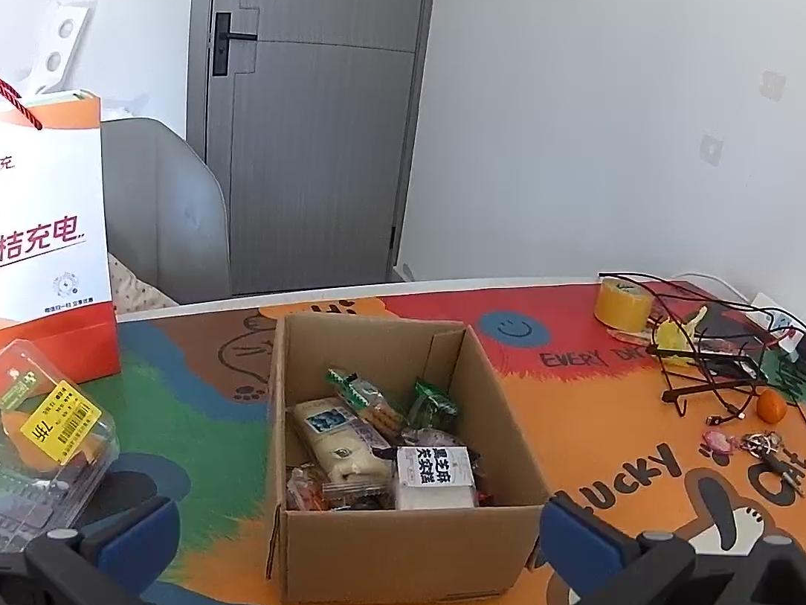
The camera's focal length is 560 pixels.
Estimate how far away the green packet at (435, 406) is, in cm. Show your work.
Real size ≈ 3.6 cm
Endpoints: (413, 402), (458, 412)
Size in the image = √((458 - 413)² + (412 - 402)²) = 46 px
Distance = focal length × real size / size in the image = 560 × 3.6 / 46 = 43.8 cm
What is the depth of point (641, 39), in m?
0.928
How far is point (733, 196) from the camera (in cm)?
82.0
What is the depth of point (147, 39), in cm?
146.9
